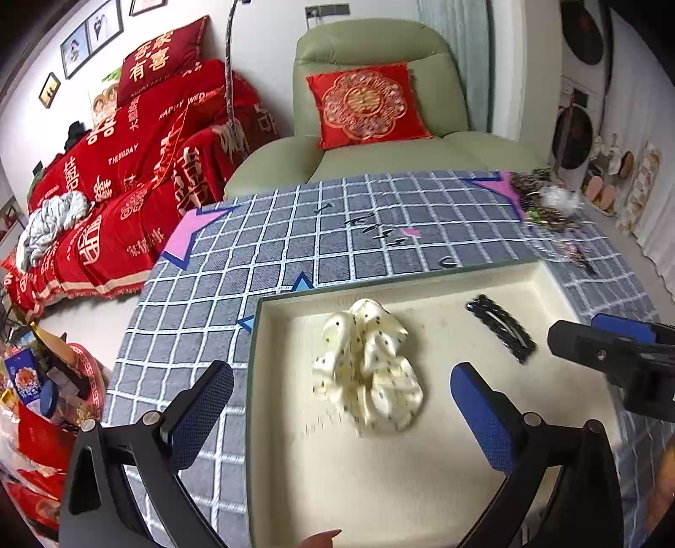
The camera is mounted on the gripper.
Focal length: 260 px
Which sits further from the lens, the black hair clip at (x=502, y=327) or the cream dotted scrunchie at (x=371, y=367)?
the black hair clip
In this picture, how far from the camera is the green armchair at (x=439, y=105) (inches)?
about 33.0 in
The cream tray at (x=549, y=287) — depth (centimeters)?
about 20.6 cm
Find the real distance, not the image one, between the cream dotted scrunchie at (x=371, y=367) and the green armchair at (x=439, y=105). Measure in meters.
about 1.132 m
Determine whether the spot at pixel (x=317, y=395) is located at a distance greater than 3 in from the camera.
yes
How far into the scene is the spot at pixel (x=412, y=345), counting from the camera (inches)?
about 8.2 in
